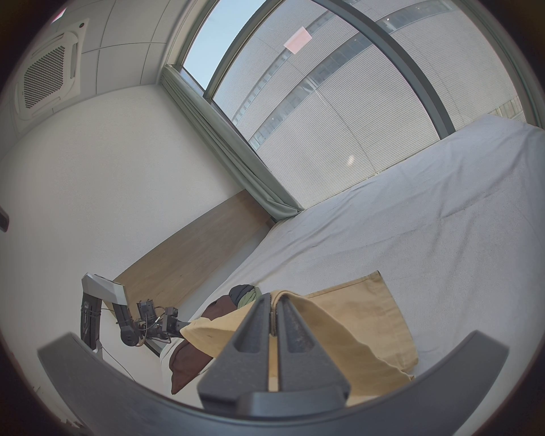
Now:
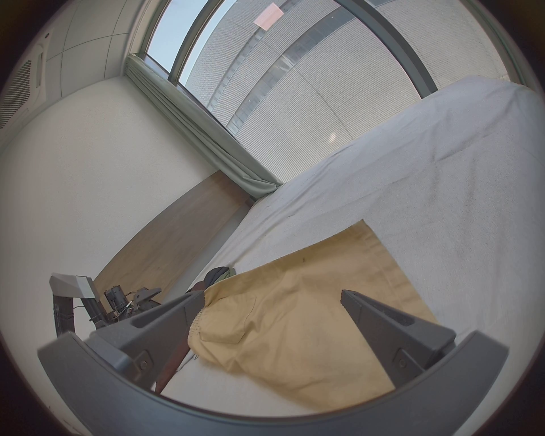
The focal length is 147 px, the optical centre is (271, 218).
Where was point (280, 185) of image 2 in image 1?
[301, 210]
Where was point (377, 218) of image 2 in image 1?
[387, 264]
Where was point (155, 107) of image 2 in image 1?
[189, 121]
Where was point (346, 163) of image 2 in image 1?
[366, 202]
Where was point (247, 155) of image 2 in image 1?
[272, 179]
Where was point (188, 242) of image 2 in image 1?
[211, 255]
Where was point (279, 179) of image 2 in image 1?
[300, 204]
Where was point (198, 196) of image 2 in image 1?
[224, 212]
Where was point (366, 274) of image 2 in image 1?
[374, 307]
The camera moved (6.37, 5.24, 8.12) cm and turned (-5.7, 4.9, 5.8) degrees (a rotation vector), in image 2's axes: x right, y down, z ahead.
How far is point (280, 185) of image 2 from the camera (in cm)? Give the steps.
Same point in image 1: (301, 210)
Lens distortion: small
Corrected for the turn = (301, 210) rotated by (5.7, -4.9, -5.8) degrees = (287, 193)
Shift in y = 193 - 185 = 8 px, too small to triangulate
Estimated depth: about 121.8 cm
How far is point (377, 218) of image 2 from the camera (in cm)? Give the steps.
Same point in image 1: (387, 264)
Lens distortion: too large to triangulate
Estimated depth: about 23.8 cm
